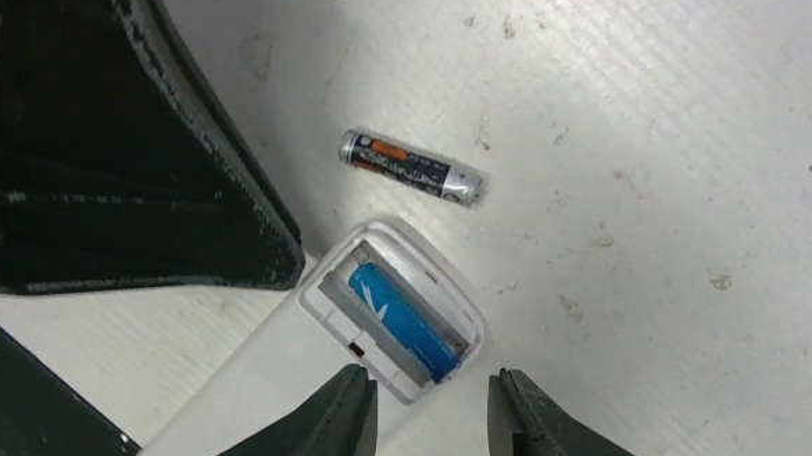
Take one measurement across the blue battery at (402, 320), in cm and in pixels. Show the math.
True span ≈ 4.2 cm
Endpoints: (356, 269), (450, 372)
Span in pixels = √((450 - 356)² + (372 - 269)²) = 139 px
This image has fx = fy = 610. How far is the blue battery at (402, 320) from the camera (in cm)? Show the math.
Distance = focal length · true span / span in pixels = 610 · 4.2 / 139 = 18.4 cm
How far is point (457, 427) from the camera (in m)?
0.208
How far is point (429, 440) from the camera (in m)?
0.211
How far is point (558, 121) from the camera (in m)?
0.172
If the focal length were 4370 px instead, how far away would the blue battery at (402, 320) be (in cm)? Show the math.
Distance = focal length · true span / span in pixels = 4370 · 4.2 / 139 = 132.0 cm
